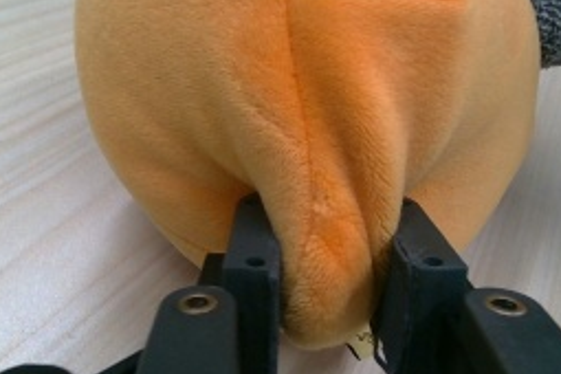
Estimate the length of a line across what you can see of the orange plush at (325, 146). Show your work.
Real size ≈ 9.6 cm
Endpoints: (102, 146), (526, 146)
Size in pixels = 526 - 102 = 424 px
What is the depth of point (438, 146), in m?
0.083
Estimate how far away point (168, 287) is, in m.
0.140
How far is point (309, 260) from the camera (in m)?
0.083
